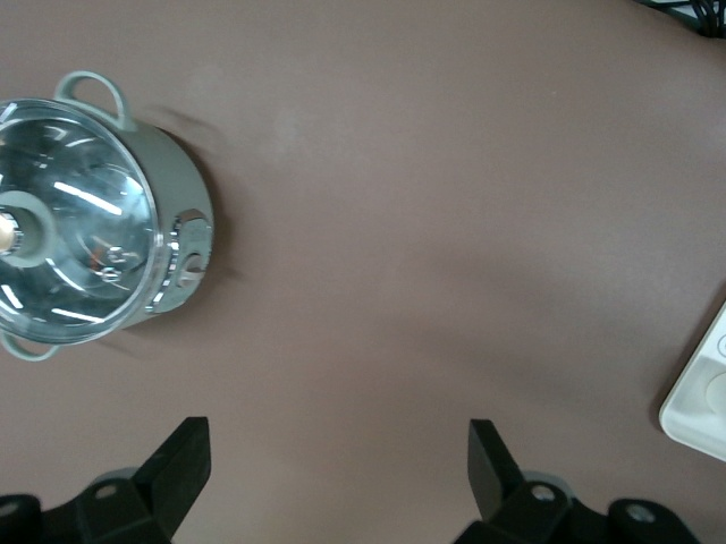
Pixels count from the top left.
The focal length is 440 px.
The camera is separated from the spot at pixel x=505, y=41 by 48.8 cm.
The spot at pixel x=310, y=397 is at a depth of 58.0 cm.
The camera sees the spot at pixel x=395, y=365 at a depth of 56.3 cm.
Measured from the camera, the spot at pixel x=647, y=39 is 47.5 cm away.
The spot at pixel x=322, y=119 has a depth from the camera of 51.9 cm.
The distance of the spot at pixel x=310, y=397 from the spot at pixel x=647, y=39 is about 57.5 cm.
